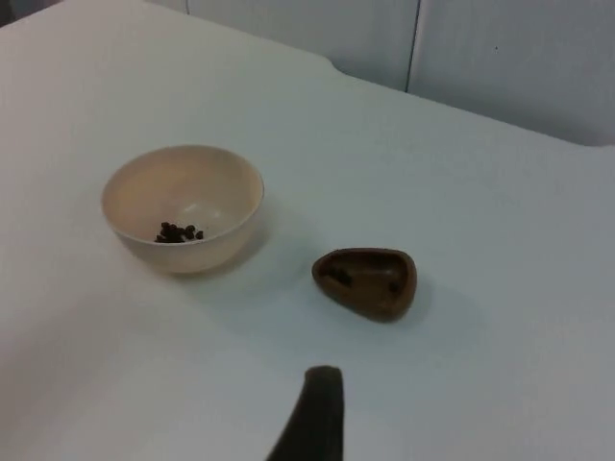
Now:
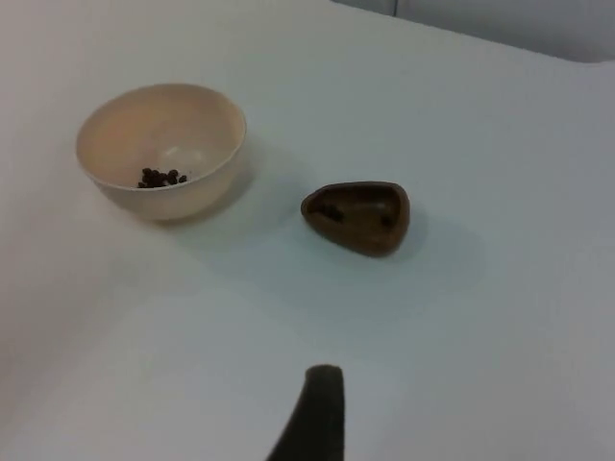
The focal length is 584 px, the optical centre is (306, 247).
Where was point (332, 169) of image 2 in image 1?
[342, 233]
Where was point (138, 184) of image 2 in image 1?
[157, 237]
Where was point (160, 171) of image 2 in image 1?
[178, 225]
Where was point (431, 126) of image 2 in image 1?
[439, 198]
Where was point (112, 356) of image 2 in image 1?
[121, 406]
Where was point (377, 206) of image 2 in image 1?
[385, 272]
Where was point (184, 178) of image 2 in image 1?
[201, 233]
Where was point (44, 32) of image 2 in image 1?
[75, 87]
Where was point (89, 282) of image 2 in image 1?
[103, 331]
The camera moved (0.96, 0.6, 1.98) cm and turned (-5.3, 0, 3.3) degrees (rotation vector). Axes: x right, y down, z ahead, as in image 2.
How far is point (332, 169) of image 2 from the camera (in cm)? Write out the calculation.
Same point in image 1: (342, 233)
Lens distortion: small
With the camera's turn undone = (342, 233) rotated by (5.3, 0, -3.3) degrees = (340, 177)
Shift in x = 340 - 332 = 8 px, too small to triangulate
Estimated depth: about 57.3 cm
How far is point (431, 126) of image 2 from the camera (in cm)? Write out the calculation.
Same point in image 1: (439, 198)
Lens distortion: small
With the camera's turn undone = (439, 198) rotated by (5.3, 0, -3.3) degrees = (436, 135)
Shift in y = 135 - 126 = 9 px, too small to triangulate
Estimated depth: about 61.1 cm
